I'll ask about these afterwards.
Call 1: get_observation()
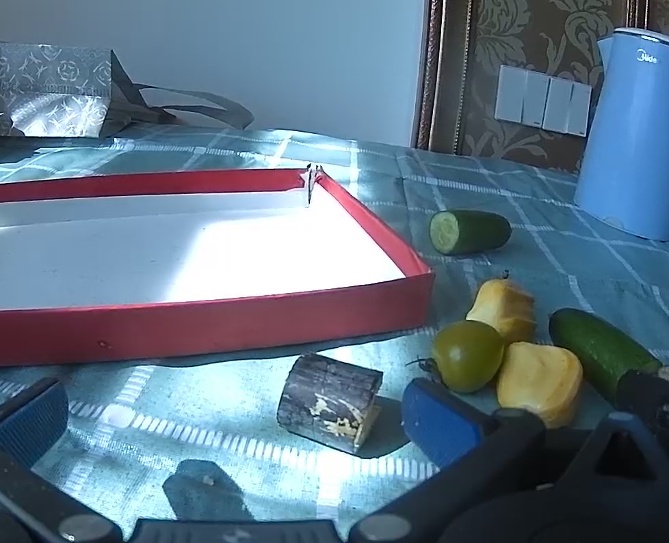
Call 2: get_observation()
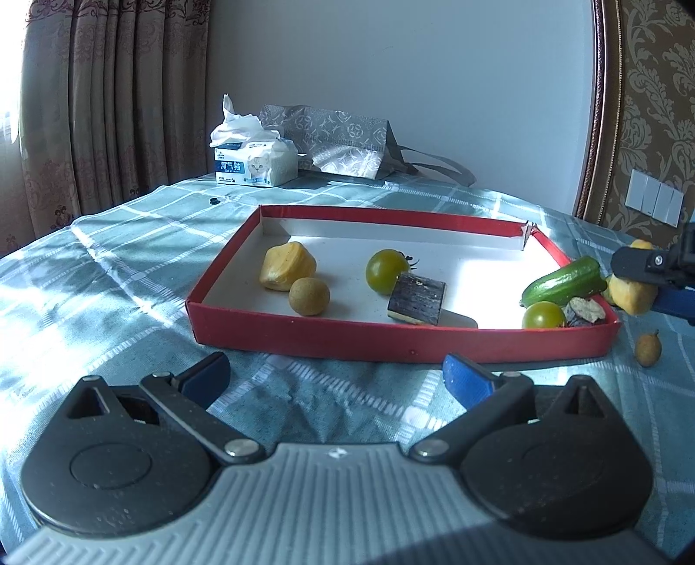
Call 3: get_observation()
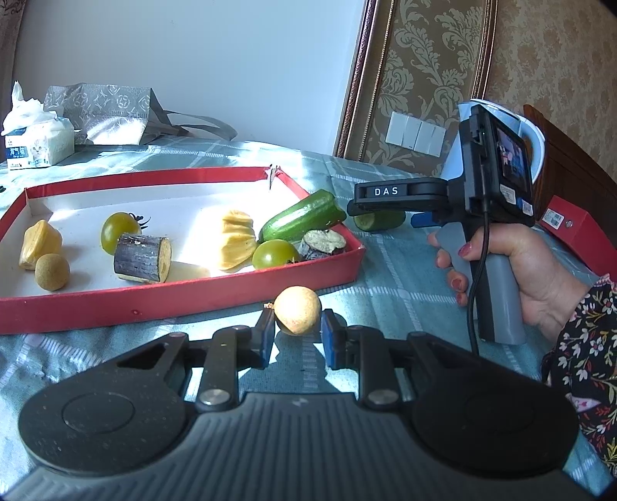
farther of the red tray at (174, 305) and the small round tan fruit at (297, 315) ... the red tray
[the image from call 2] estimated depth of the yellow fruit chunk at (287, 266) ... 0.245 metres
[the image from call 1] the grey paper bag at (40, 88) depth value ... 0.552 metres
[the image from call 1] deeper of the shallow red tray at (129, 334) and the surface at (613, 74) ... the surface at (613, 74)
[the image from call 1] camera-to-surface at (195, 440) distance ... 0.192 metres
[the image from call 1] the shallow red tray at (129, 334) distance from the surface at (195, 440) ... 0.063 metres
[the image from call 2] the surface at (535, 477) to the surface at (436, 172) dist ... 0.662 metres
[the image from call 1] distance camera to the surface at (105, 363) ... 0.224 metres
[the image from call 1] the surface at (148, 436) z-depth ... 0.188 metres
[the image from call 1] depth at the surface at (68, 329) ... 0.207 metres
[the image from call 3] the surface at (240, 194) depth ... 0.344 metres
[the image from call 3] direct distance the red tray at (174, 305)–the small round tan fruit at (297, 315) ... 0.080 metres
